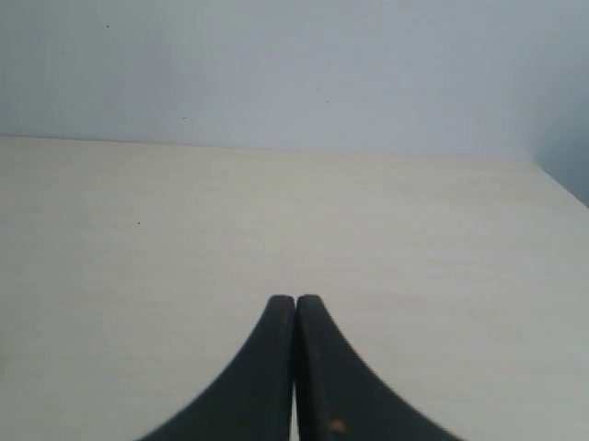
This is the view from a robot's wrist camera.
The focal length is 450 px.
Please determine whether point (254,262) is closer to the camera than point (524,411). Answer yes or no.
no
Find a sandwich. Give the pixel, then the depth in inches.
no sandwich in view
